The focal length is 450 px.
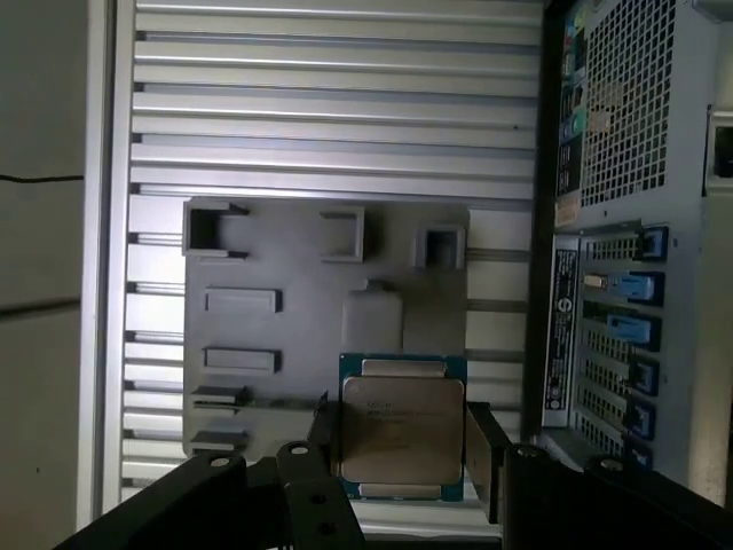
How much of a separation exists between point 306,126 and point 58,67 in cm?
121.1

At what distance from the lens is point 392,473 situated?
6.27 inches

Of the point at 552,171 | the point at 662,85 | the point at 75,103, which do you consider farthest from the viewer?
the point at 75,103

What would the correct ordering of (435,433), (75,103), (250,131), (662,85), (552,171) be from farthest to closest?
1. (75,103)
2. (250,131)
3. (552,171)
4. (662,85)
5. (435,433)

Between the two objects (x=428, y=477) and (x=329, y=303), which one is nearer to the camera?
(x=428, y=477)

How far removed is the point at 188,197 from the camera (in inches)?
14.09

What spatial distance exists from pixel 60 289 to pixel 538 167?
4.218 ft

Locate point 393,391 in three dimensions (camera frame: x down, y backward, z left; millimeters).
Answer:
(39, -159, -9)

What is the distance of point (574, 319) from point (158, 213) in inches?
13.00

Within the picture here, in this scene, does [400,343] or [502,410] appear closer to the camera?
[400,343]

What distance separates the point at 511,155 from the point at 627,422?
21.0 cm

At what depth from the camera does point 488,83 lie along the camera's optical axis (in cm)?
34.6

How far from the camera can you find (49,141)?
1186 millimetres

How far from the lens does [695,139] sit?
7.24 inches

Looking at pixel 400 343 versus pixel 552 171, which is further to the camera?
pixel 552 171

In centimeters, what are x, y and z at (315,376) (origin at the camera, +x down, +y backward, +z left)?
(7.5, -35.4, 4.1)

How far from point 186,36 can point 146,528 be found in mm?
377

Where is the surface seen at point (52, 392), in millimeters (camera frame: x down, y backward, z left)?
(303, -1213, 855)

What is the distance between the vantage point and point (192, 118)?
0.35m

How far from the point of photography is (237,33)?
35.2 centimetres

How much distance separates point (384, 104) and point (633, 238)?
202 mm

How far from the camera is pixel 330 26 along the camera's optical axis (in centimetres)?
34.9

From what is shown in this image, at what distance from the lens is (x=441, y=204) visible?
0.35 m
